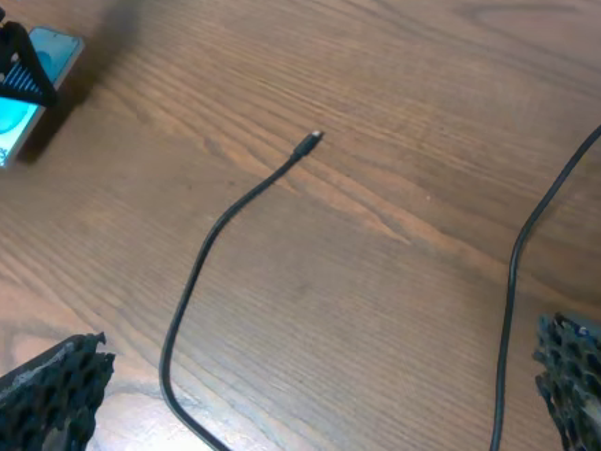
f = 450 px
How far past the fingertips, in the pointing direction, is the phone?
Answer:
Looks like 33.3 centimetres.
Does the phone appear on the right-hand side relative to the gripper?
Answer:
no
